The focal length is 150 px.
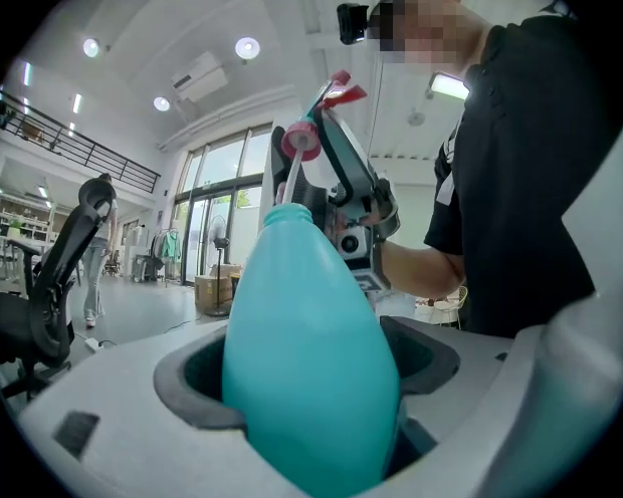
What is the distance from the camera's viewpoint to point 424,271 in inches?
9.55

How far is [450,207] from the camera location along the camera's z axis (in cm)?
22.7

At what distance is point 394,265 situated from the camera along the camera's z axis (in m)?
0.24

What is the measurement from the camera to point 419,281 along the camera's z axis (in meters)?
0.24

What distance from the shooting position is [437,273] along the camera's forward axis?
0.787ft

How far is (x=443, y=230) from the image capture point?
0.25 m

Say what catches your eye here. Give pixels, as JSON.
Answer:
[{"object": "teal spray bottle", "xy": [307, 321]}]

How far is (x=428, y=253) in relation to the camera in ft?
0.85
